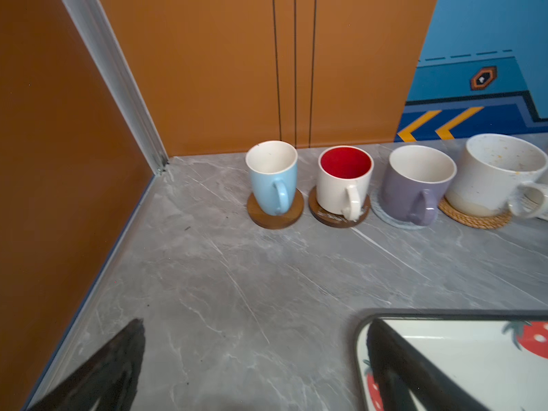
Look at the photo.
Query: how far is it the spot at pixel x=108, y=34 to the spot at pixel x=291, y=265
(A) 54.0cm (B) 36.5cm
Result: A
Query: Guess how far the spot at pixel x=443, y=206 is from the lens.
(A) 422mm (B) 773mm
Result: A
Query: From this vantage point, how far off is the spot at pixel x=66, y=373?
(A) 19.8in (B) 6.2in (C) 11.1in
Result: C
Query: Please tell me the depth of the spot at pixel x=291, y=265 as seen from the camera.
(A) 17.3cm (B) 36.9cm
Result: B
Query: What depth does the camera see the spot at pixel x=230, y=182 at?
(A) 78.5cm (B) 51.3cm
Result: B
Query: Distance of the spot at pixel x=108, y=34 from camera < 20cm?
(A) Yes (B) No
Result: B
